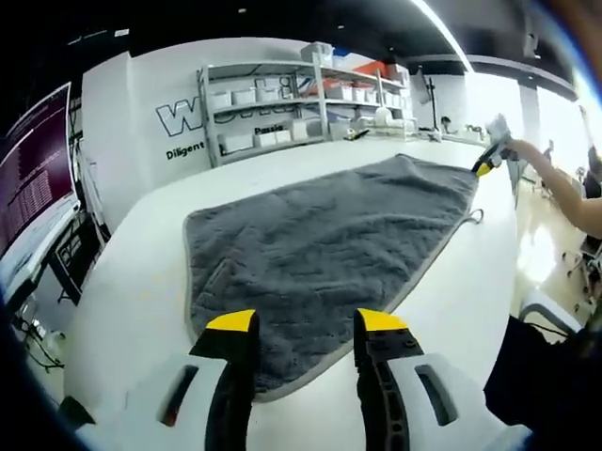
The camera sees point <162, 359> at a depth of 106 mm.
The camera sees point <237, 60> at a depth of 2002 mm.
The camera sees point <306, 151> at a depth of 994 mm.
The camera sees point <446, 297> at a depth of 136 mm.
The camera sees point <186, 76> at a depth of 1700 mm.
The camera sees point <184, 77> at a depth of 1689 mm.
